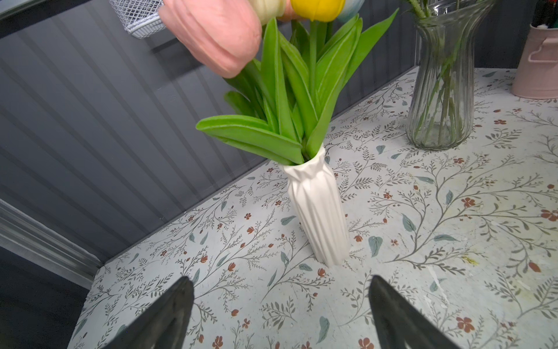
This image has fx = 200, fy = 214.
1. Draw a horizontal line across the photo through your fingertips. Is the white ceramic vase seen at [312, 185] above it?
yes
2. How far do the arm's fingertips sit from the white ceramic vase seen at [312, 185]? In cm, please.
12.5 cm
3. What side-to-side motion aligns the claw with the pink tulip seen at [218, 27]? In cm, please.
3.0 cm left
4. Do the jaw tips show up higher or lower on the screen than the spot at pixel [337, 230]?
lower
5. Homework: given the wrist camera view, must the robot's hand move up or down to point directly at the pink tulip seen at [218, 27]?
up
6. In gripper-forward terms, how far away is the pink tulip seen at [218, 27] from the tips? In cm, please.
5.2 cm
